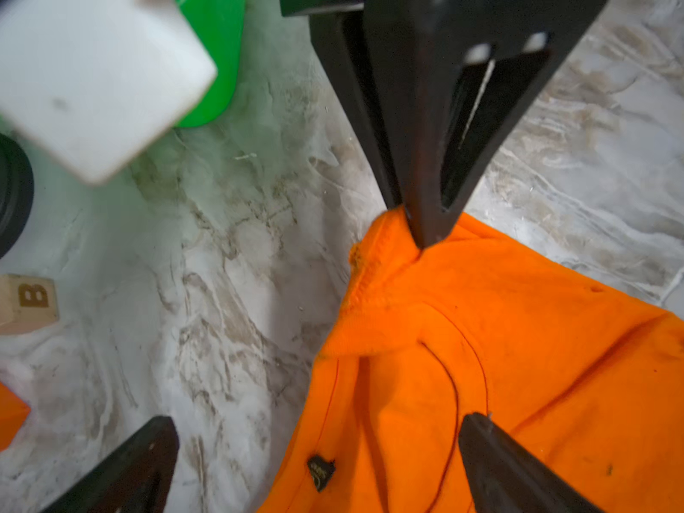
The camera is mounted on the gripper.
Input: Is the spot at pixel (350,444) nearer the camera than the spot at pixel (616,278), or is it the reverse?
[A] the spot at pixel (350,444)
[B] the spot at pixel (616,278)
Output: [A]
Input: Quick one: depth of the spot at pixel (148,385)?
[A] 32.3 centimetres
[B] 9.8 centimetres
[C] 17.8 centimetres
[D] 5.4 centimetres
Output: [C]
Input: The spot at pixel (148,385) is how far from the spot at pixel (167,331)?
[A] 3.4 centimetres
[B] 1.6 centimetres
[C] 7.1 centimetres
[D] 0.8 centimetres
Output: [A]
